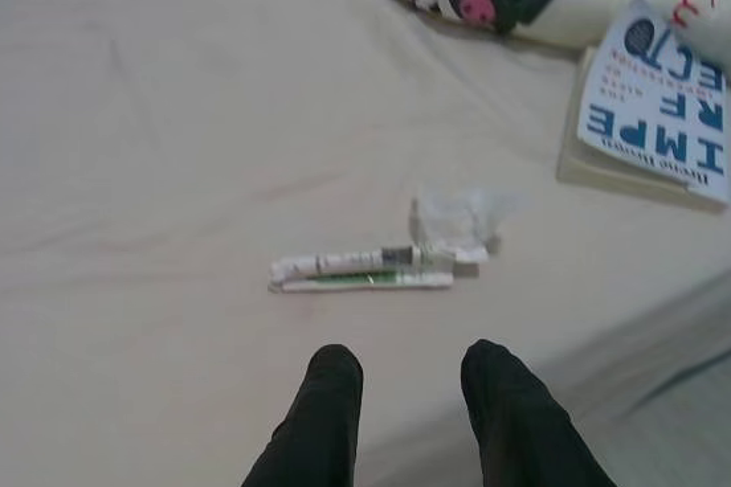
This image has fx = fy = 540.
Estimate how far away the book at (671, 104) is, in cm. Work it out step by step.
Real size: about 14.9 cm
Edge pixels: (576, 85), (725, 115)
Size in pixels = sqrt((725 - 576)^2 + (115 - 85)^2) = 152 px
Depth = focal length * real size / size in pixels = 540 * 14.9 / 152 = 52.9 cm
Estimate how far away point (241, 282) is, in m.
0.440
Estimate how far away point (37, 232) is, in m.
0.474
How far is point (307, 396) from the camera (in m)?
0.085
